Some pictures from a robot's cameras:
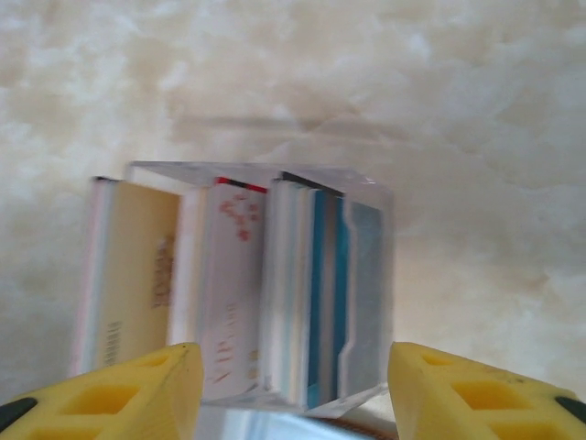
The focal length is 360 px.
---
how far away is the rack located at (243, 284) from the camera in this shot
About 15.3 cm.
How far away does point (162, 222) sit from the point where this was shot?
Roughly 16.2 cm from the viewpoint.
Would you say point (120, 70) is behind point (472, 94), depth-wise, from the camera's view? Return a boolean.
True
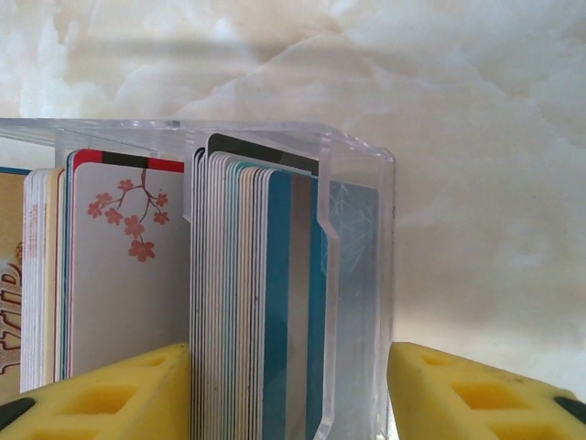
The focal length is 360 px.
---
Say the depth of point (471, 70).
Roughly 12.1 cm.
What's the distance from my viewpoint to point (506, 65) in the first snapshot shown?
It's about 19.0 cm away.
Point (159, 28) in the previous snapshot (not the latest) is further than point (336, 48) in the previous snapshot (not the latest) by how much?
Around 3.8 cm deeper.
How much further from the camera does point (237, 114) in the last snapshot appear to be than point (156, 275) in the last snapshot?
Point (237, 114) in the last snapshot is 4.7 cm farther back.
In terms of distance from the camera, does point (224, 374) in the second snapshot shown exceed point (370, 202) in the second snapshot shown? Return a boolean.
False
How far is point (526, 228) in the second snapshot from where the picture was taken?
Estimated at 11.8 cm.
